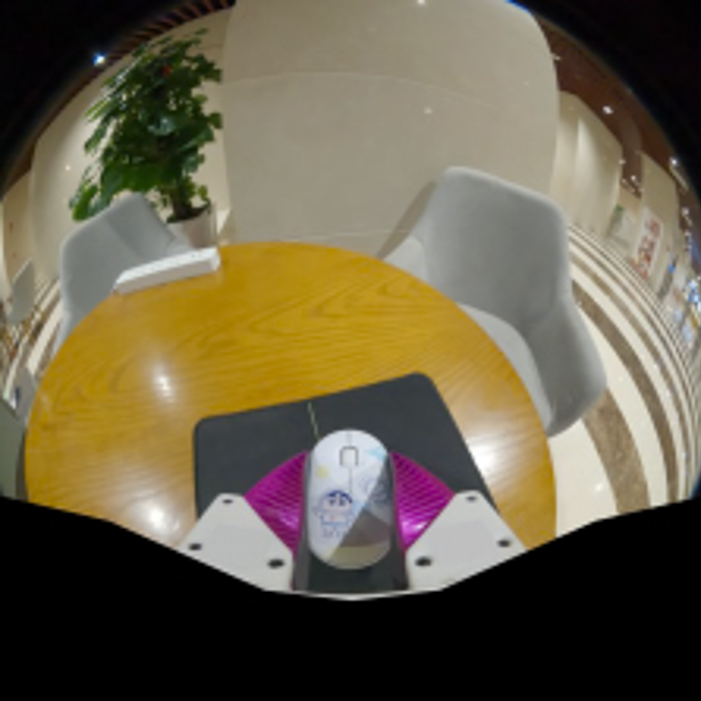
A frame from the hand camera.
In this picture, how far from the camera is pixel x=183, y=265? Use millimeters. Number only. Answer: 403
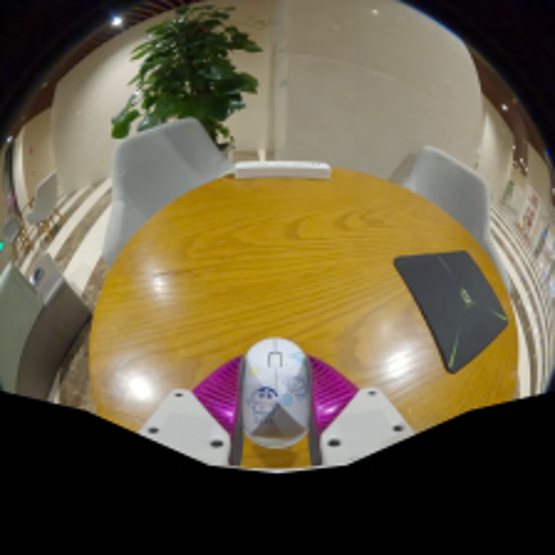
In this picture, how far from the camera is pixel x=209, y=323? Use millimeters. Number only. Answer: 231
